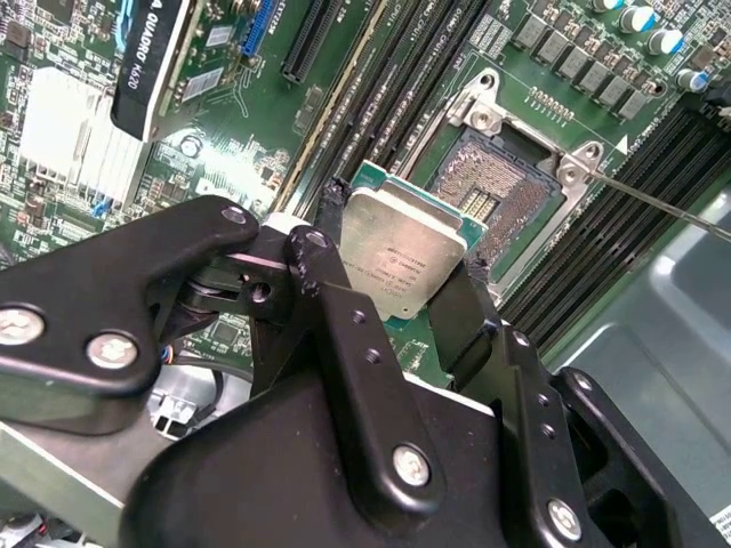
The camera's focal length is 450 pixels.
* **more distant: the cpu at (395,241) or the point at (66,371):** The cpu at (395,241)
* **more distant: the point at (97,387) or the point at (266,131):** The point at (266,131)
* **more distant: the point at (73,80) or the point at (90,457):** The point at (73,80)
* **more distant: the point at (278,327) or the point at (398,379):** The point at (278,327)
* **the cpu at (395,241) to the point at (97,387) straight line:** 4.1 inches
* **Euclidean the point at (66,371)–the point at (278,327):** 2.3 inches
